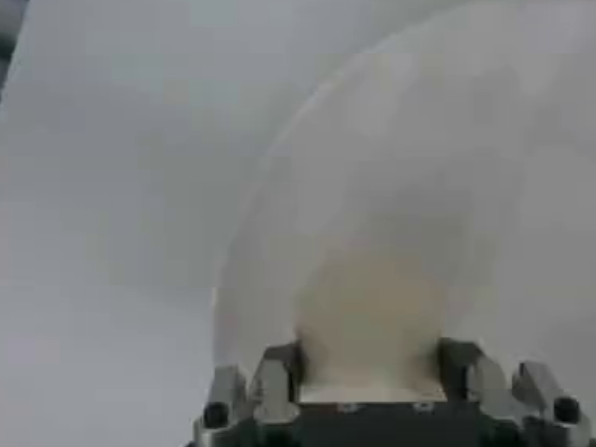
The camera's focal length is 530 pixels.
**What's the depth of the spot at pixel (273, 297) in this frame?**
24.6 centimeters

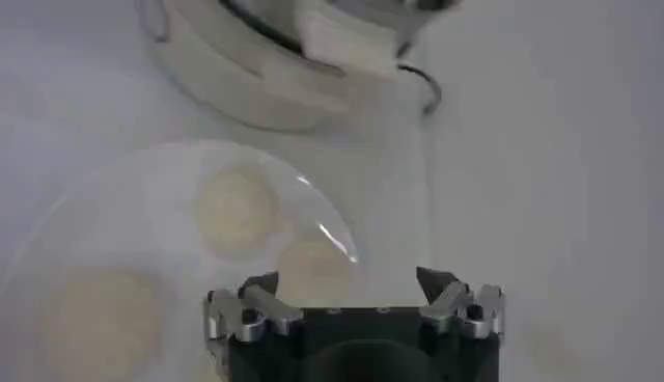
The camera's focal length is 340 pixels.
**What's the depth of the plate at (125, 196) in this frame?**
29.6 centimeters

